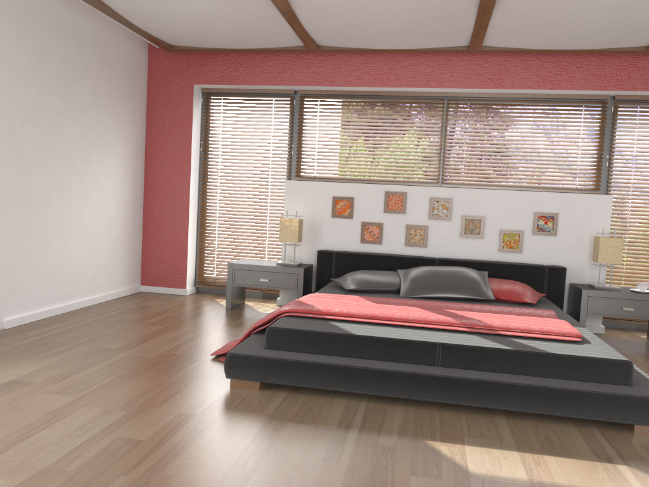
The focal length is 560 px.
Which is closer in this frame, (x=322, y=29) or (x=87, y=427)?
(x=87, y=427)

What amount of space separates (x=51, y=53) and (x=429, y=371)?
3588 mm

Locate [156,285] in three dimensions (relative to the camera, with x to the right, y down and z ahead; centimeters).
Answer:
(-172, 42, 575)

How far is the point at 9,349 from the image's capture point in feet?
11.2

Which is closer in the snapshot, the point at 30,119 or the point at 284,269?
the point at 30,119

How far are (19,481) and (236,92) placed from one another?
4.41 metres

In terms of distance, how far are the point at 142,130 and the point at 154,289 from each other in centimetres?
160

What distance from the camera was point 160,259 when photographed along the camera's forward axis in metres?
5.72

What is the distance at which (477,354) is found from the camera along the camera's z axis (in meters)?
2.85

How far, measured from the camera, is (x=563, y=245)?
16.1 ft

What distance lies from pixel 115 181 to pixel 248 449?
365 cm

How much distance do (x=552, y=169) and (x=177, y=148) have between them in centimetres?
362

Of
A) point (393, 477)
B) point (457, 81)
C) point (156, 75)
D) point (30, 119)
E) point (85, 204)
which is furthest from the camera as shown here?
point (156, 75)

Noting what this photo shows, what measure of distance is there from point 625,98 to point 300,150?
299 cm

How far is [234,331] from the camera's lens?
4.23 metres

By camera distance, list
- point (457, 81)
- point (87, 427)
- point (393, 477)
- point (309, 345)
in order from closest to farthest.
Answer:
1. point (393, 477)
2. point (87, 427)
3. point (309, 345)
4. point (457, 81)

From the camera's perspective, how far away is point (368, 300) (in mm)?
3890

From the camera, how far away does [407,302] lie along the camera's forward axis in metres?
3.88

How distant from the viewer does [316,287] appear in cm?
515

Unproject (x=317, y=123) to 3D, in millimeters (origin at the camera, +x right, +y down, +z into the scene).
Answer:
(-65, -1172, 5513)

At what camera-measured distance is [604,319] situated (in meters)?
5.13

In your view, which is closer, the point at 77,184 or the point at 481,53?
the point at 77,184

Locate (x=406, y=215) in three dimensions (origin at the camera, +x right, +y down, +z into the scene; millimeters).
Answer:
(751, -258, 5146)
